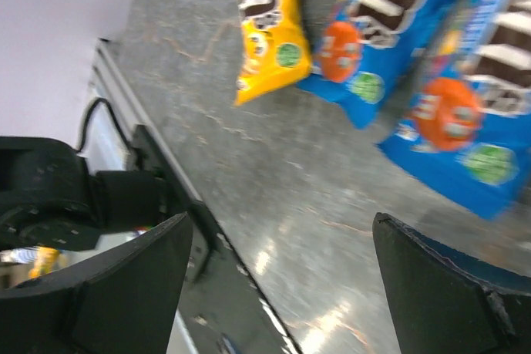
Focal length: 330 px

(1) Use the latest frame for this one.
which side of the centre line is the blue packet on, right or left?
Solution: Right
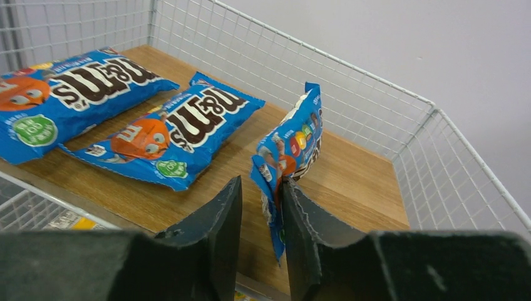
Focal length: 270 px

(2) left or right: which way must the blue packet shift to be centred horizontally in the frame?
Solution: Right
